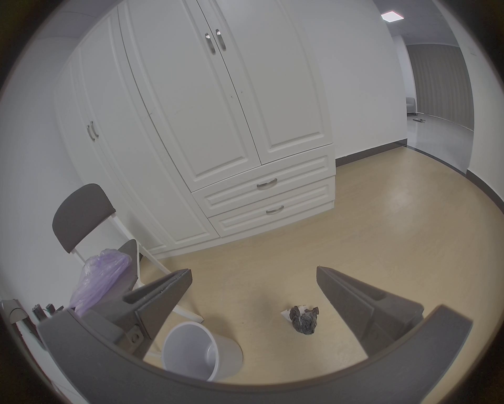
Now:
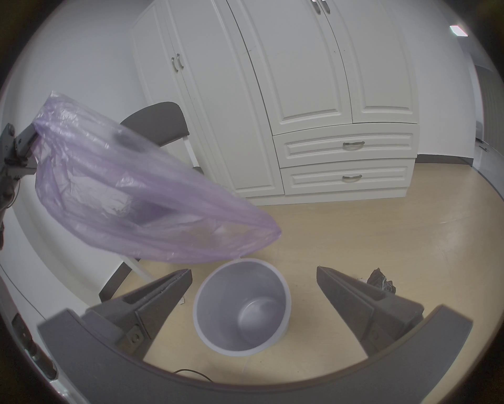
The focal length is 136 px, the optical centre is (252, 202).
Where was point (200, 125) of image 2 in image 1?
[126, 191]
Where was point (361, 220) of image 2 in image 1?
[292, 246]
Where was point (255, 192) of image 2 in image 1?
[194, 240]
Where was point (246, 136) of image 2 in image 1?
[169, 196]
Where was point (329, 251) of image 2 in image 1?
[265, 285]
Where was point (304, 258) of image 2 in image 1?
[245, 296]
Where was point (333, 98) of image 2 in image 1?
[238, 146]
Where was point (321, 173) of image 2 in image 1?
[246, 213]
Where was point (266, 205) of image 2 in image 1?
[208, 247]
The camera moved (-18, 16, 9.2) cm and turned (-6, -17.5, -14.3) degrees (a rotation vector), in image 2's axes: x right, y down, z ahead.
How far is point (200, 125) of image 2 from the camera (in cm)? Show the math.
Same point in image 1: (126, 191)
Lens distortion: too large to triangulate
Estimated depth: about 72.7 cm
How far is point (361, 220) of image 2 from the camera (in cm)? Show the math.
Same point in image 1: (292, 246)
Lens distortion: too large to triangulate
Estimated depth: about 58.9 cm
